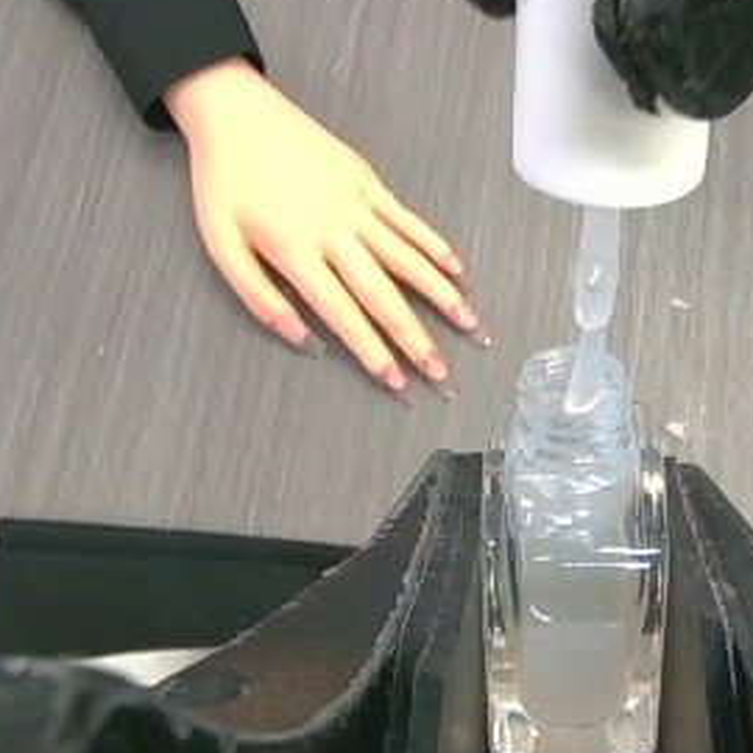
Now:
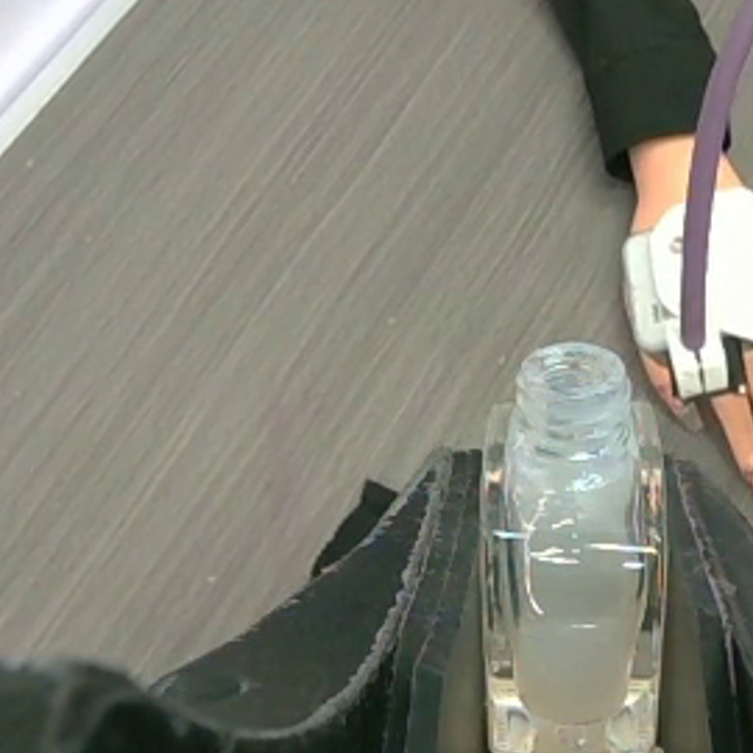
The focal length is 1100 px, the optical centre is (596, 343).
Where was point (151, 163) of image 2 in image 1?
out of view
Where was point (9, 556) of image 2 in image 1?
out of view
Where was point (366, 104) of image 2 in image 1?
out of view
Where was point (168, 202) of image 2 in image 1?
out of view
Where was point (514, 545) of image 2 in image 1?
moved
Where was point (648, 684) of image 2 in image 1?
moved
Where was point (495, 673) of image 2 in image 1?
moved
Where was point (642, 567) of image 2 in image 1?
moved
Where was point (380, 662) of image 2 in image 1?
on the gripper
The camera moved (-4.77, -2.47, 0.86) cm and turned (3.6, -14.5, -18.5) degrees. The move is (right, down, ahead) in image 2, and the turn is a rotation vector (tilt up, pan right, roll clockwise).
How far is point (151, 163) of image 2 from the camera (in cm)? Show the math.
Same point in image 1: out of view, so can't triangulate
Depth by eye ≈ 62.3 cm
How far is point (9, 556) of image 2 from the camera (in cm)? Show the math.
Same point in image 1: out of view, so can't triangulate
Depth by eye ≈ 53.1 cm
